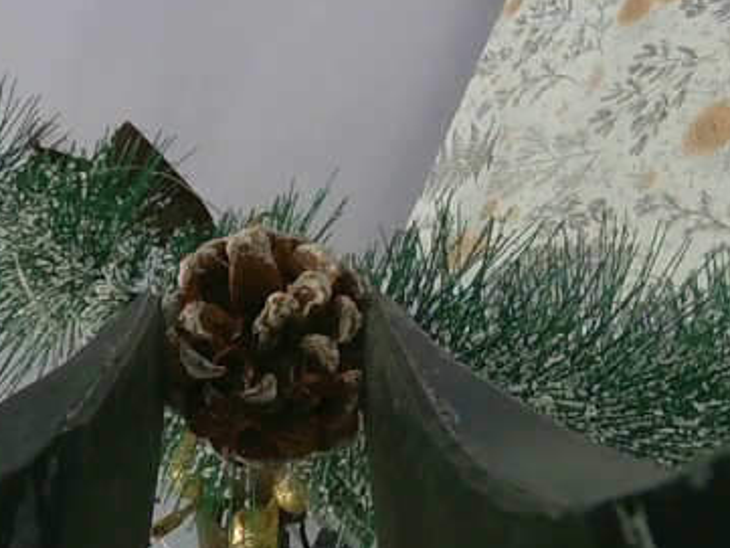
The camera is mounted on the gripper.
Would you say the surface at [85, 350] or the surface at [532, 213] is farther from the camera?
A) the surface at [532, 213]
B) the surface at [85, 350]
Answer: A
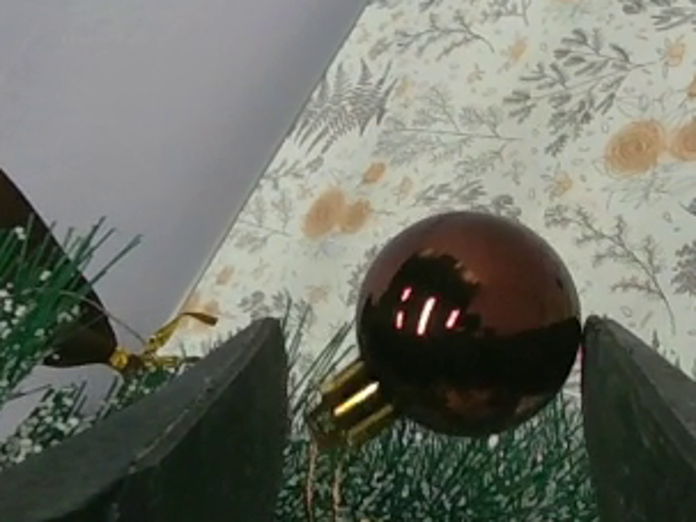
Would you say the surface at [350, 3] or the surface at [674, 3] is farther from the camera?
A) the surface at [350, 3]
B) the surface at [674, 3]
Answer: A
